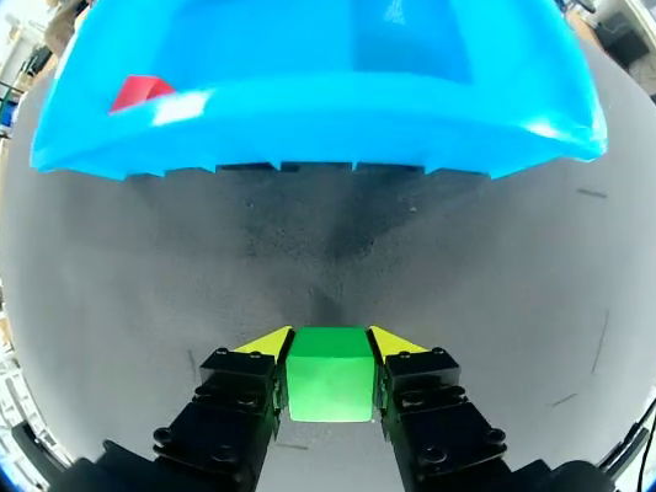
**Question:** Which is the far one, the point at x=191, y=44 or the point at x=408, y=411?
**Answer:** The point at x=191, y=44

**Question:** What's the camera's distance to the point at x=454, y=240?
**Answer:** 4.5 inches

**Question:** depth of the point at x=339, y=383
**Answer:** 3.1 inches

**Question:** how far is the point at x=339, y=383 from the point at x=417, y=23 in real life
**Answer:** 7.4 inches

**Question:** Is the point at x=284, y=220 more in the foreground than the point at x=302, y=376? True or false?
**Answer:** False

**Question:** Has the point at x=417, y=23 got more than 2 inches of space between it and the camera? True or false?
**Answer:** True

